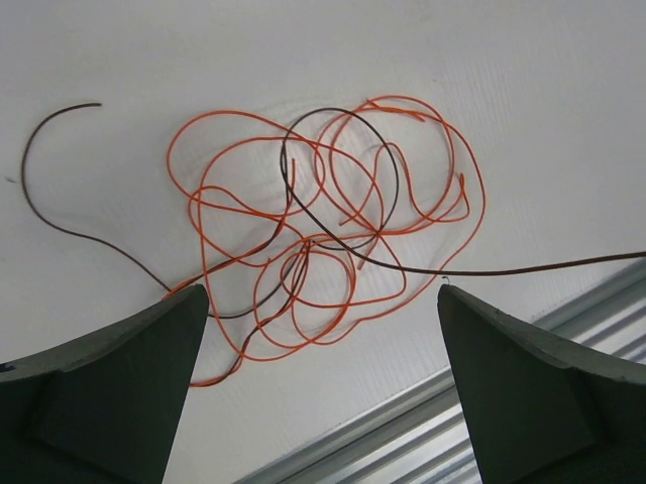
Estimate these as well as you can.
Camera-to-point at x=435, y=146 range in inches? Digits only.
Answer:
12.0
please estimate depth for the point at x=277, y=383
(Unit: inches) Digits only.
Answer:
12.2
What's the range from the camera to the point at x=354, y=171 in inches? Digits only.
Answer:
11.5
I want the one farther from the camera, the point at x=355, y=291 or the point at x=516, y=451.
Answer:
point at x=355, y=291
Now find how far the point at x=354, y=171 is from the point at x=277, y=383. (Unit: inches) Digits only.
Answer:
6.8
What is the distance between the camera and the point at x=179, y=69 in inches? Digits only.
Answer:
10.0
Range to the point at x=393, y=378 in inches? Digits only.
Answer:
13.1
